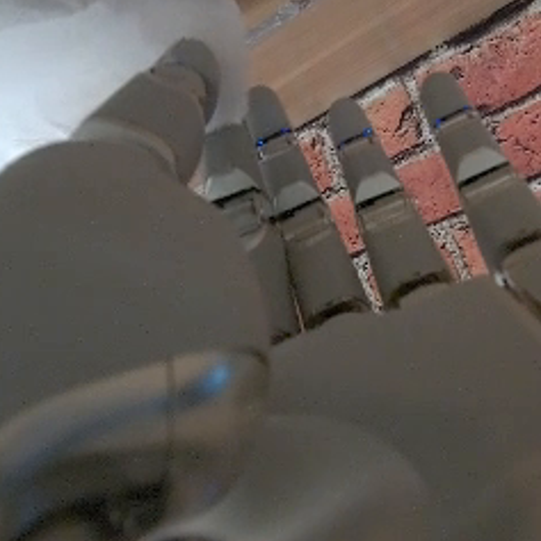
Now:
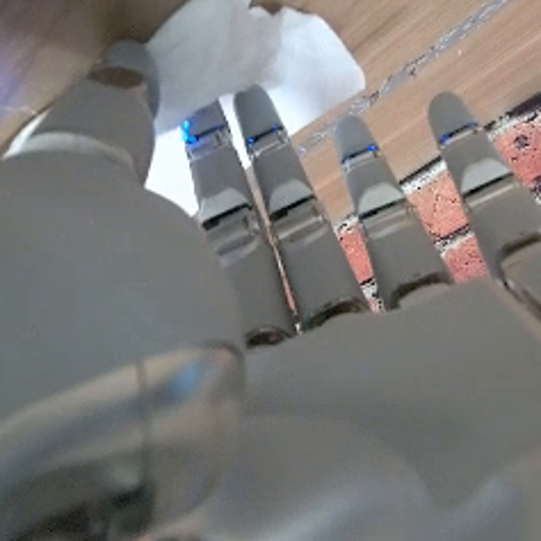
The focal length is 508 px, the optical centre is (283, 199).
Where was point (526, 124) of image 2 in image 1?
[462, 55]
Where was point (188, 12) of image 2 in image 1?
out of view
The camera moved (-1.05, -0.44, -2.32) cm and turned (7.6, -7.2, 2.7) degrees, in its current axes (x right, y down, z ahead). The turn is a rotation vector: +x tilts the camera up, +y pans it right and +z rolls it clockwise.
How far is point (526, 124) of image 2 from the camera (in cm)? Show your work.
Match in image 1: (462, 55)
Lens distortion: small, but non-square pixels can throw off triangulation
Estimated depth ≈ 48.0 cm
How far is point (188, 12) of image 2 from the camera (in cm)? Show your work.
Match in image 1: out of view, so can't triangulate
Estimated depth ≈ 13.9 cm
